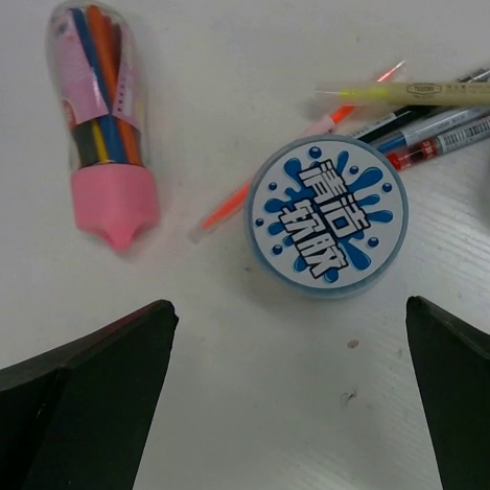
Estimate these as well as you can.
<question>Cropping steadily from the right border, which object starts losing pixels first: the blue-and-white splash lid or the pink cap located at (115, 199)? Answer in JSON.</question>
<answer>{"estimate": "the blue-and-white splash lid"}</answer>
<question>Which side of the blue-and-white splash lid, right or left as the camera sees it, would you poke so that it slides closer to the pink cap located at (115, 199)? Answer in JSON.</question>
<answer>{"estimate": "right"}</answer>
